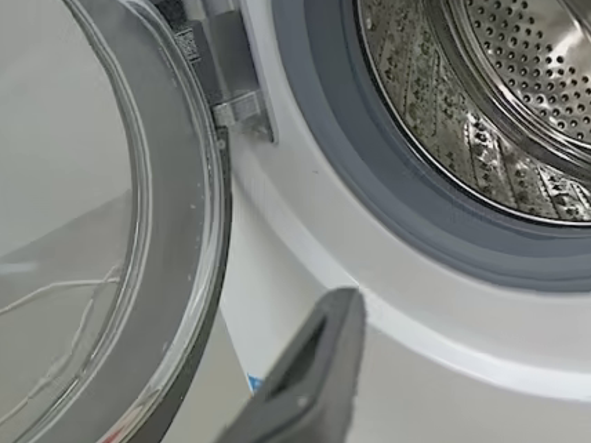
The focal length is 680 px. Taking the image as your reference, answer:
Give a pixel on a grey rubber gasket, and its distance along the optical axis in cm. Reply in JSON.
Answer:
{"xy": [326, 126], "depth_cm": 52.4}

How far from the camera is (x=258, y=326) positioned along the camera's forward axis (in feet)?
2.20

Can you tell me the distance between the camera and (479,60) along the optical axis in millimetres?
823

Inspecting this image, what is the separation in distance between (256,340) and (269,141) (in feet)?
0.70

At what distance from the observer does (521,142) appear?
79.3 centimetres

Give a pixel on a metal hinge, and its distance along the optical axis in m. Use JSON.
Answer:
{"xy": [221, 42], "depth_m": 0.524}

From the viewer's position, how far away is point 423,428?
59.0 centimetres

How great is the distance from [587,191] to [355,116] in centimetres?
36.1

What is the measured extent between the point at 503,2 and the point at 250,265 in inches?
16.82

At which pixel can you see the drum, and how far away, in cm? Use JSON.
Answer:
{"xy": [561, 29], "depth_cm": 74.4}

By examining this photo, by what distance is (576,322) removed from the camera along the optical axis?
0.45 metres

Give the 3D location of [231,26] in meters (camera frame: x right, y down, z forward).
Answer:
(-0.042, -0.137, 0.524)

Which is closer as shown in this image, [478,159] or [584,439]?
[584,439]

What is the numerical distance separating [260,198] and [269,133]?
2.36 inches

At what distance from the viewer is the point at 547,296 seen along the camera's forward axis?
46.2cm

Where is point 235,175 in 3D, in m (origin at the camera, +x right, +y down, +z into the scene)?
(-0.047, -0.037, 0.600)

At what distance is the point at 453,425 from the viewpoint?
563 millimetres

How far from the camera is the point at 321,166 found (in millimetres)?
548
